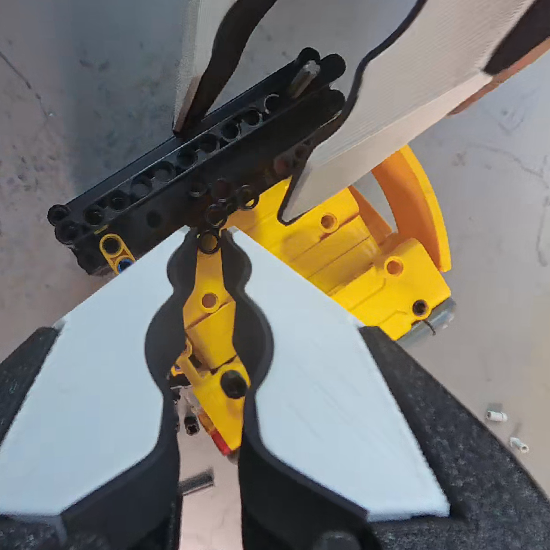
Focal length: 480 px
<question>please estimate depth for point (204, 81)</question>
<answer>About 13.7 cm</answer>
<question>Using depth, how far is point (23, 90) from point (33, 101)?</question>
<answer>About 0.6 cm</answer>
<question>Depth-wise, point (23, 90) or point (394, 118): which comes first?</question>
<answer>Point (394, 118)</answer>
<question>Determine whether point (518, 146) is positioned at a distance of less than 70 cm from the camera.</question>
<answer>Yes</answer>
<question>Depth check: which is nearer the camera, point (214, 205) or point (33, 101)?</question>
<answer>Point (214, 205)</answer>
